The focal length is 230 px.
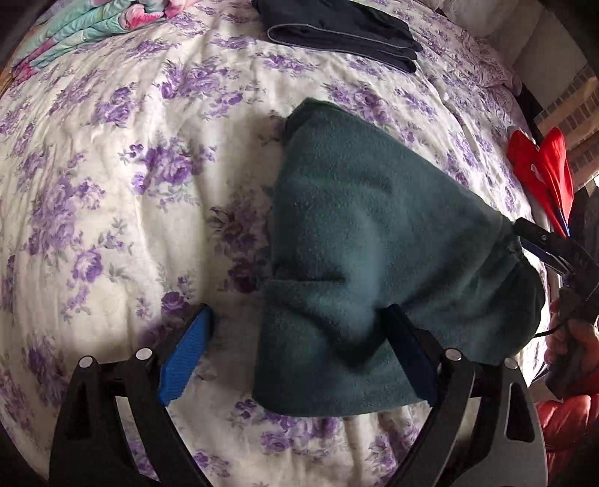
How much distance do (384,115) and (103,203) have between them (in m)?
0.235

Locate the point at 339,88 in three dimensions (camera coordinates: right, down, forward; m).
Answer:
(0.041, -0.153, 0.184)

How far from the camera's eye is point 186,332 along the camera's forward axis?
0.080 meters

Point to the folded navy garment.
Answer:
(337, 26)

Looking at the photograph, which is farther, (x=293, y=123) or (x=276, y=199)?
(x=293, y=123)

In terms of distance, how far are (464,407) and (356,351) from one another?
5.5 centimetres

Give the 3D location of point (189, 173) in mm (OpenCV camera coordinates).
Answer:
(-64, -43, 123)

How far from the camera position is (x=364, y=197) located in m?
0.107

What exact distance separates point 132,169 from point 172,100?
2.85 inches

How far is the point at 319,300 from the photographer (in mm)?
87

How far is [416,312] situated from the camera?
111mm

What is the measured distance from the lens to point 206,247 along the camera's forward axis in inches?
4.52

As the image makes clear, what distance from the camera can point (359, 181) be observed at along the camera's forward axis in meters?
0.109

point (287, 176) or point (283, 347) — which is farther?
point (287, 176)

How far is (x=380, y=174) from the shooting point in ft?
0.372

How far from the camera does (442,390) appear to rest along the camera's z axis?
5.2 cm

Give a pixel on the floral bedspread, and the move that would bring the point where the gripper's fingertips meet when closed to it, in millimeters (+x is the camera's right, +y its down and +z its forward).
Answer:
(112, 187), offset (-109, -69, -30)

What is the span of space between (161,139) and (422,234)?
173 millimetres
